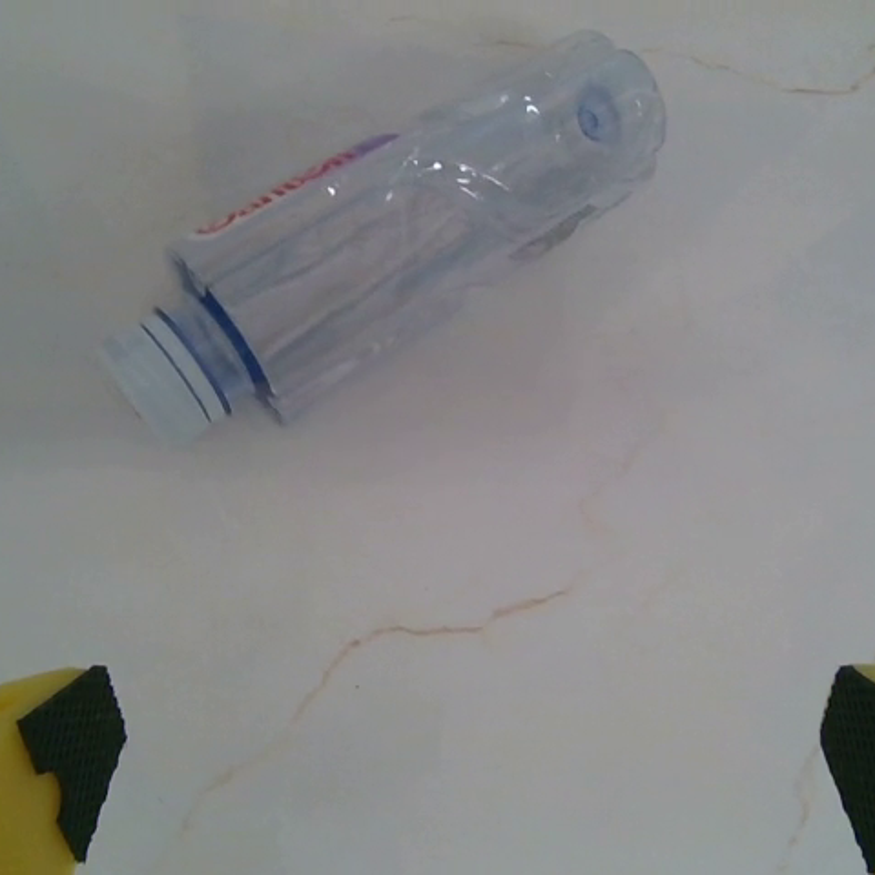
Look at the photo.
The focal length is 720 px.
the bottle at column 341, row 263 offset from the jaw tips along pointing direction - 12 centimetres
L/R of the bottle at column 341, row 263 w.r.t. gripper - left
